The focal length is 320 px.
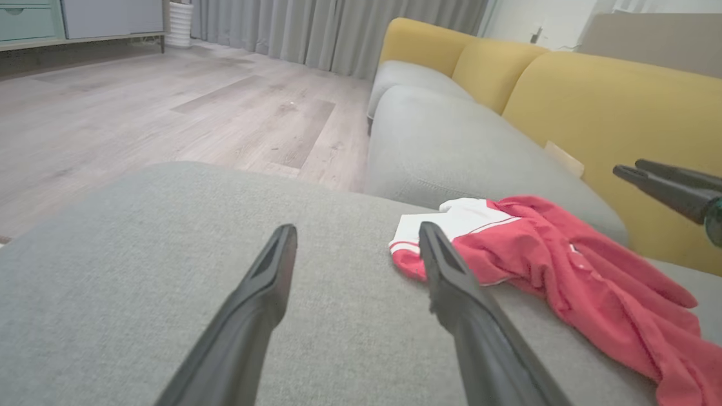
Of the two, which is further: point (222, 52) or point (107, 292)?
point (222, 52)

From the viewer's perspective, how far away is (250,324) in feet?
0.225

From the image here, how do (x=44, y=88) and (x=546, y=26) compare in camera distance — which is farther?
(x=546, y=26)

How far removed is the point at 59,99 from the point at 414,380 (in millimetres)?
1880

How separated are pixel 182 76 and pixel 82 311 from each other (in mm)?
2292

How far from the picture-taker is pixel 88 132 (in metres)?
1.149

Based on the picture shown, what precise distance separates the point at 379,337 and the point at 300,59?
3.719 meters

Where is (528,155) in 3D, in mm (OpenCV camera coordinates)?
(465, -130, 877)

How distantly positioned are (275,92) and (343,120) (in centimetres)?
59.4

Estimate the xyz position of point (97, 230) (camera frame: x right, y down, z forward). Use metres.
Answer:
(-0.244, 0.026, 0.280)

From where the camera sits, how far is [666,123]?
0.711 meters

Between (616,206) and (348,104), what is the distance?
6.268 ft

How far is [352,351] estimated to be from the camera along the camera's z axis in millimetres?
223

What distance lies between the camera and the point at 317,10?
10.659 feet

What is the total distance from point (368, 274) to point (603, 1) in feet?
6.505

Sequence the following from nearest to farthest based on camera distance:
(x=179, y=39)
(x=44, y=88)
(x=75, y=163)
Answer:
(x=75, y=163)
(x=44, y=88)
(x=179, y=39)

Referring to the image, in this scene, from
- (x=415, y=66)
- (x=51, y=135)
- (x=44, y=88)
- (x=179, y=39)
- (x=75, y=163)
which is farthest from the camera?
(x=179, y=39)

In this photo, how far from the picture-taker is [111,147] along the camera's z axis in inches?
43.24

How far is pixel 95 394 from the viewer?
0.167 meters

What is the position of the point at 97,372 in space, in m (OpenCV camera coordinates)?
(-0.157, 0.101, 0.177)

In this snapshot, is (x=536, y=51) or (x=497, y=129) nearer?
(x=497, y=129)

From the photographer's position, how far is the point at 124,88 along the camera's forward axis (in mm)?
1620

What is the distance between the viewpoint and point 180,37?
2.760 meters
